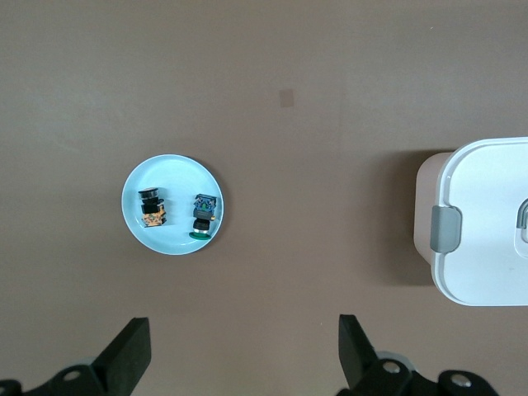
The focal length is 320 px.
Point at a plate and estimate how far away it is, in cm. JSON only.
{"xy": [180, 177], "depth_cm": 58.2}
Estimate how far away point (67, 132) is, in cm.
57.4
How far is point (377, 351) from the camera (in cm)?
63.5
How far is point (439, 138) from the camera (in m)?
0.560
